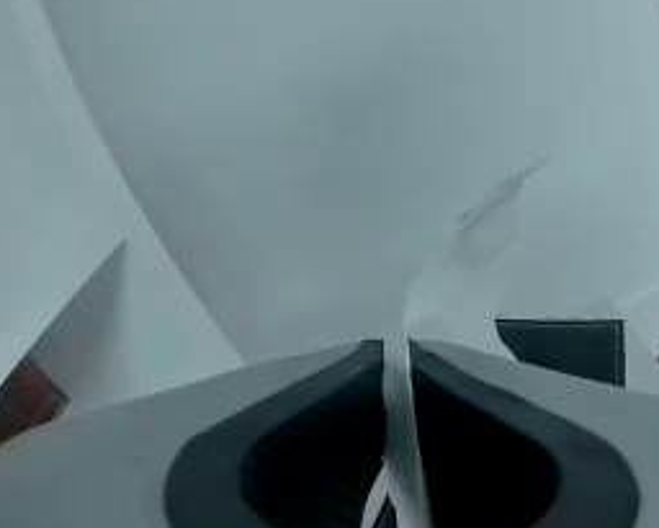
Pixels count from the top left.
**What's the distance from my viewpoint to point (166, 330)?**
Approximately 34.3 cm.

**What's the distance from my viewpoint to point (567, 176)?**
Approximately 57.8 cm.

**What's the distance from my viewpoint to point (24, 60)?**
Approximately 21.2 cm.

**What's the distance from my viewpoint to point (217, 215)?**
Approximately 65.5 cm.

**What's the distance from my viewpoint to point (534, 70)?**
Approximately 48.2 cm.

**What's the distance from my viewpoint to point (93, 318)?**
Approximately 34.1 cm.

